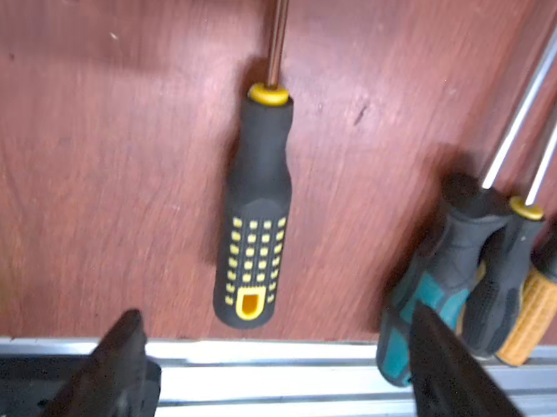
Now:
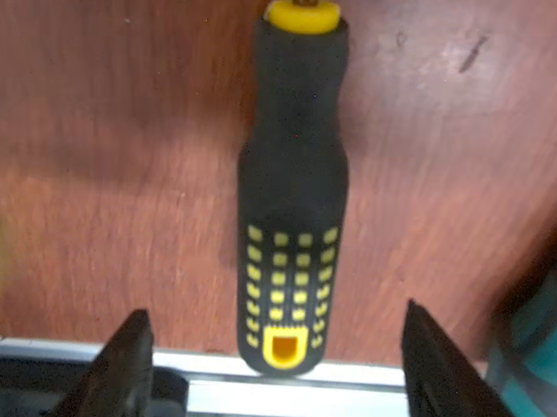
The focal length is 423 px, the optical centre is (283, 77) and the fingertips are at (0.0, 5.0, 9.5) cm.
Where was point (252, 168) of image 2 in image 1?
[235, 183]
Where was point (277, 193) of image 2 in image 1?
[251, 197]
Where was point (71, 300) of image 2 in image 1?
[79, 298]
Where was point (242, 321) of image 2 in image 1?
[223, 287]
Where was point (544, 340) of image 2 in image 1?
[410, 297]
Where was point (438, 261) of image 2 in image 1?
[345, 252]
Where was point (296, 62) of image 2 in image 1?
[265, 121]
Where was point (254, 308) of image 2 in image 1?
[232, 275]
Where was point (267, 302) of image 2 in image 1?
[241, 269]
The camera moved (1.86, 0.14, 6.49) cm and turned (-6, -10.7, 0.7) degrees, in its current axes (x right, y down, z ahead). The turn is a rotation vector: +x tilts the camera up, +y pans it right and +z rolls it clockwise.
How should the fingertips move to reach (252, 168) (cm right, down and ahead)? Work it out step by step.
Same point in image 1: (235, 183)
Lens distortion: small
Without the rotation = (235, 183) rotated by (6, 10.7, -0.7) degrees = (315, 137)
Shift in x = 315 − 252 = 63 px
Pixels from centre = 315 − 283 = 32 px
Depth = (focal length × move right − pixels from centre × move ahead) ÷ shift = (423 × 1.86 − 32 × 6.49) ÷ 63 = (786.78 − 207.68) ÷ 63 = 579.1 ÷ 63 = 9.2 cm
Right of the camera = (x − centre x) × depth ÷ focal length = (252 − 283) × 9.2 ÷ 423 = -0.7 cm
Down from the camera = (y − centre y) × depth ÷ focal length = (168 − 77) × 9.2 ÷ 423 = 2.0 cm
Offset = (right, down, depth) − fingertips = (-0.7, 2.0, 9.2) − (0.0, 5.0, 9.5) = (-0.7, -3.0, -0.3) cm
Between the fingers? no
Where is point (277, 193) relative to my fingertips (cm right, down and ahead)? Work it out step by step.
Same point in image 1: (251, 197)
Lens distortion: small
Without the rotation = (251, 197) rotated by (6, 10.7, -0.7) degrees = (331, 150)
Shift in x = 331 − 277 = 54 px
Pixels from centre = 331 − 283 = 48 px
Depth = (focal length × move right − pixels from centre × move ahead) ÷ shift = (423 × 1.86 − 48 × 6.49) ÷ 54 = (786.78 − 311.52) ÷ 54 = 475.26 ÷ 54 = 8.8 cm
Right of the camera = (x − centre x) × depth ÷ focal length = (277 − 283) × 8.8 ÷ 423 = -0.1 cm
Down from the camera = (y − centre y) × depth ÷ focal length = (193 − 77) × 8.8 ÷ 423 = 2.4 cm
Offset = (right, down, depth) − fingertips = (-0.1, 2.4, 8.8) − (0.0, 5.0, 9.5) = (-0.1, -2.6, -0.7) cm
Between the fingers? no
